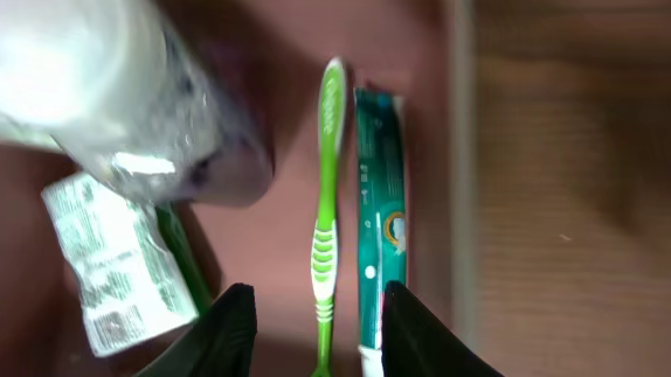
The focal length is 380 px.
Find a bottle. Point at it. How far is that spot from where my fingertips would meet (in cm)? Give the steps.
Where the fingertips would meet: at (304, 302), depth ~ 9.5 cm
Bottle: at (83, 67), depth ~ 8.2 cm
Forward = object depth - fingertip depth = 8.2 - 9.5 = -1.3 cm
Right of the fingertips ~ -4.8 cm
Down from the fingertips ~ -5.6 cm
Distance = sqrt(forward**2 + right**2 + down**2) = sqrt((-1.3)**2 + (-4.8)**2 + (-5.6)**2) = 7.5 cm
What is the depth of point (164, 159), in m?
0.108
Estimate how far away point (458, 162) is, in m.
0.196
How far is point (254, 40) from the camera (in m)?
0.178
